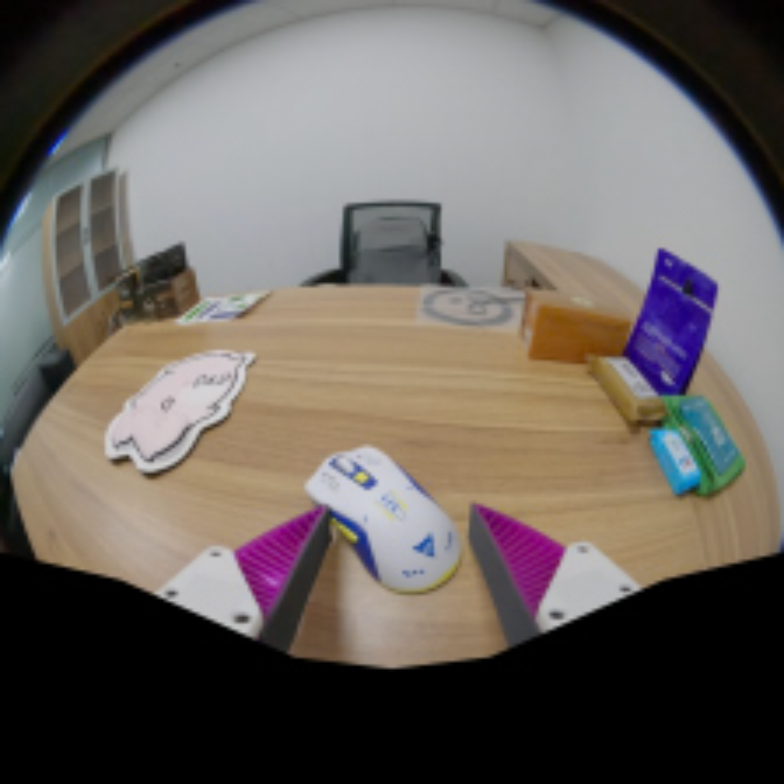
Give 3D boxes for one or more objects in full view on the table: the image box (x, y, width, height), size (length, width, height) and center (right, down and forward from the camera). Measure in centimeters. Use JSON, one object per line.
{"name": "white computer mouse", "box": [304, 448, 158, 144], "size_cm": [11.1, 5.7, 3.5], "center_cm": [-0.6, 8.2, 18.6]}

